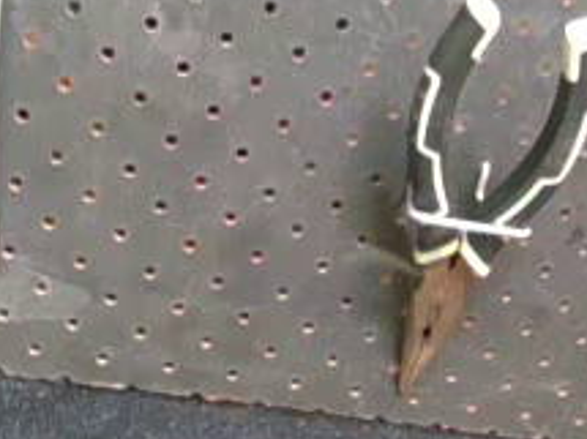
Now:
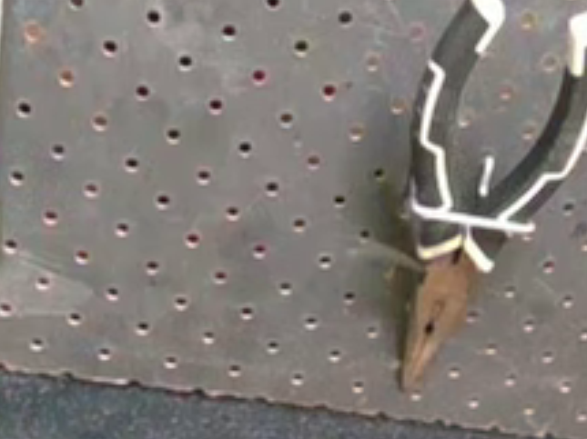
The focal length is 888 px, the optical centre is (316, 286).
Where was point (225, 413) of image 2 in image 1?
[223, 417]
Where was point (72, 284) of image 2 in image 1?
[70, 290]
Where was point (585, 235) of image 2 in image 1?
[582, 240]
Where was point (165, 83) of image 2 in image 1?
[162, 88]
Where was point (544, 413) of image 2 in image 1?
[541, 417]
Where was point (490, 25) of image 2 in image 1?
[486, 31]
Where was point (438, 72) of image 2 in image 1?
[434, 77]
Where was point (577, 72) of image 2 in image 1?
[573, 77]
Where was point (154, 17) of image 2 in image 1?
[152, 23]
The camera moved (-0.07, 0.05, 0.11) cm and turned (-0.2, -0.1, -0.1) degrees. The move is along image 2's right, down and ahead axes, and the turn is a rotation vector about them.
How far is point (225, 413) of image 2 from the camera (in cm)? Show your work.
In image 1: (223, 417)
Lens distortion: small
Without the rotation = (223, 417) rotated by (0.2, 0.1, 0.1) degrees = (224, 414)
Shift in x = 224 − 225 = -1 px, too small to triangulate
Estimated depth ≈ 36.5 cm
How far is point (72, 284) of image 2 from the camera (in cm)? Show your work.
In image 1: (70, 290)
Lens distortion: small
Without the rotation = (70, 290) rotated by (0.2, 0.1, 0.1) degrees = (72, 286)
Shift in y = 286 − 284 = 2 px, too small to triangulate
Estimated depth ≈ 34.3 cm
